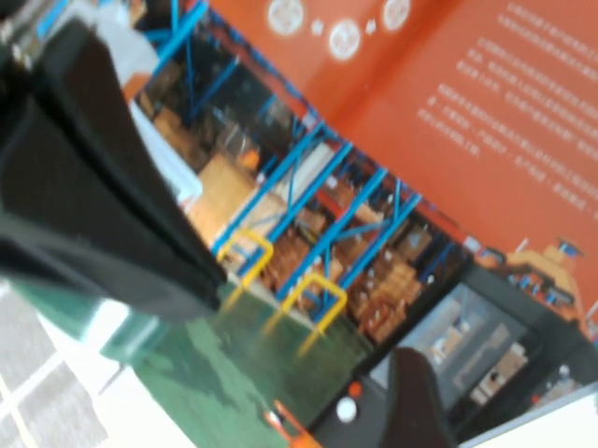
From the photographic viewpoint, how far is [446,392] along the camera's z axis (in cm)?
21.1

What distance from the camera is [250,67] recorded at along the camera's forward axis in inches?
9.47

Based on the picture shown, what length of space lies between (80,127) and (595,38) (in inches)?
7.97

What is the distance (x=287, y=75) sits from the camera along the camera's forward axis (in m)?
0.241

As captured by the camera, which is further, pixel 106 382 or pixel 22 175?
pixel 106 382

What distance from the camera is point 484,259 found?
22.0 centimetres

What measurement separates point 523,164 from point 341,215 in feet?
0.244

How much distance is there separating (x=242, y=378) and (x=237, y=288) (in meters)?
0.038

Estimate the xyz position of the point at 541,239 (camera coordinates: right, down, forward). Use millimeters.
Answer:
(92, 1, 217)

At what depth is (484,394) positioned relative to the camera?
20.8cm

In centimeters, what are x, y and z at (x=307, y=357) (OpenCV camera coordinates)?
(0.4, 4.9, 23.0)

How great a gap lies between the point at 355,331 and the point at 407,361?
12.0 cm

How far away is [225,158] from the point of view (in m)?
0.244

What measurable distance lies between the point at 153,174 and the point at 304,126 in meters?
0.113

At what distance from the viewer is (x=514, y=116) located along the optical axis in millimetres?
229

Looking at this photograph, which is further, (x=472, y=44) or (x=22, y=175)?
(x=472, y=44)

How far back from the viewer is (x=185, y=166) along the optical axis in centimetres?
24.6

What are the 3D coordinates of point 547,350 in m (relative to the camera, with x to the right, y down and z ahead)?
(0.090, 0.041, 0.206)

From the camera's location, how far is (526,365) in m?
0.207

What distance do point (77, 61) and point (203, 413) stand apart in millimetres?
160

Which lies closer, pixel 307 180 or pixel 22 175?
pixel 22 175
